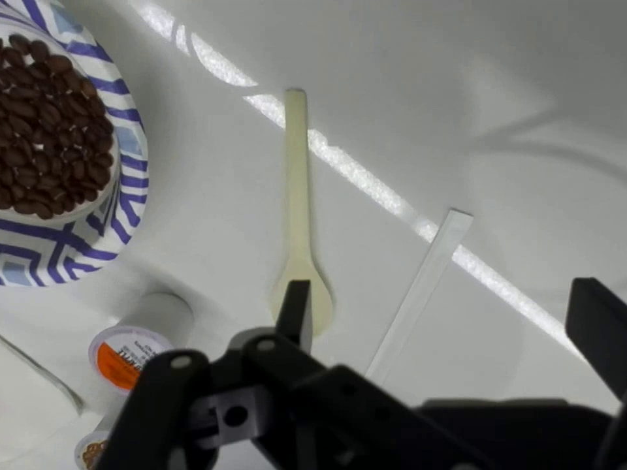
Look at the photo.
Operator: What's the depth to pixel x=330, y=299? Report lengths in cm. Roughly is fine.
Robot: 29 cm
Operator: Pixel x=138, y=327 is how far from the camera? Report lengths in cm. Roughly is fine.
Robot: 26 cm
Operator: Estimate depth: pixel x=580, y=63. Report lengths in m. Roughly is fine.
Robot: 0.22 m
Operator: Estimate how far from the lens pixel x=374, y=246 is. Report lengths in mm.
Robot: 277 mm
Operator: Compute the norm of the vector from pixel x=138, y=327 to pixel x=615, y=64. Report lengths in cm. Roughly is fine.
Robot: 27 cm
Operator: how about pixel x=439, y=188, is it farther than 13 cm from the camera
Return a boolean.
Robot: True
